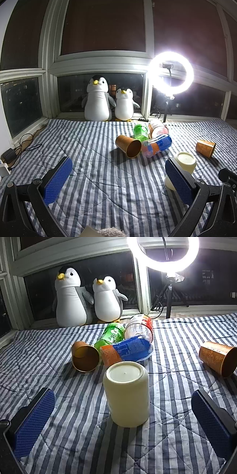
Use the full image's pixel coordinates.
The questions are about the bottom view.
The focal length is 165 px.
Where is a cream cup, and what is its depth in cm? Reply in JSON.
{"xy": [127, 394], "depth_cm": 22.7}
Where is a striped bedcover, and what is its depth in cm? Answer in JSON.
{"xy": [174, 450], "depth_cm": 20.2}
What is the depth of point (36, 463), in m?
0.192
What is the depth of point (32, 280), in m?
0.805
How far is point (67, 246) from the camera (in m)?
0.644
